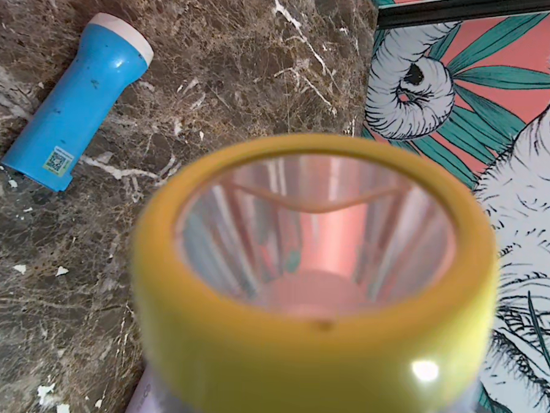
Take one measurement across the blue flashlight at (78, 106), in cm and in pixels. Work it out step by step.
True size ≈ 11.4 cm
Edges: (33, 179), (130, 25)
Size in the image = sqrt((130 - 33)^2 + (179 - 25)^2) = 182 px
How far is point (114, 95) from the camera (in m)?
0.294
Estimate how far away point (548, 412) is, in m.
0.569
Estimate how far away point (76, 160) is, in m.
0.282
